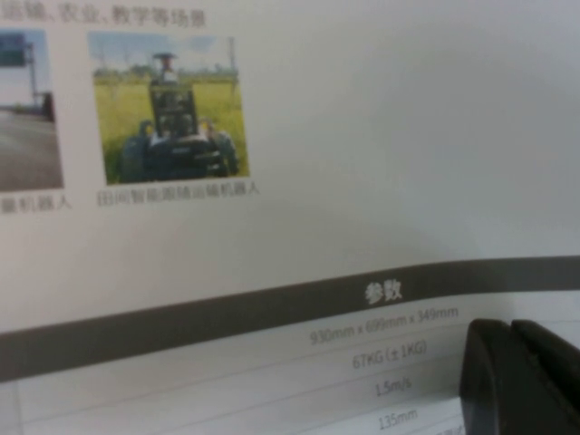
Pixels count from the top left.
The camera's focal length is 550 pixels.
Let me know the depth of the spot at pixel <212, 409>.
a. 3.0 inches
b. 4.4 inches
b.

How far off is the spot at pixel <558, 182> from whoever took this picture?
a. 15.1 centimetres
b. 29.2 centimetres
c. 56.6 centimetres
a.

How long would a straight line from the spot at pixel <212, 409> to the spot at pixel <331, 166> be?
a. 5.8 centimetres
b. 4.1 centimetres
a.

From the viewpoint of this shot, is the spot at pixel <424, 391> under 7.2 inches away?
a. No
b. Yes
b.

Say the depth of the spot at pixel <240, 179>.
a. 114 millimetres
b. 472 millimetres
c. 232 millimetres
a.

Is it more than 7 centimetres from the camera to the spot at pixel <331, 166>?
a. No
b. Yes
b.

